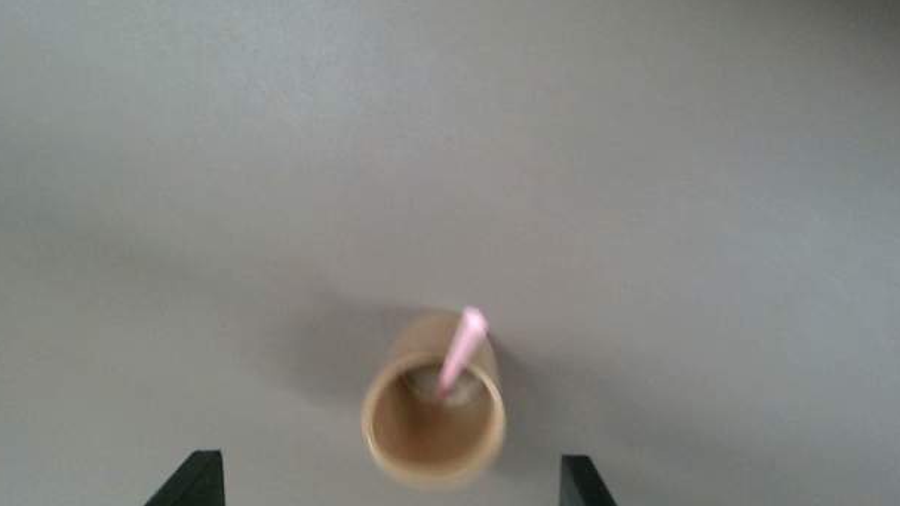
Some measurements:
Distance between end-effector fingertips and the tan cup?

23.4 cm

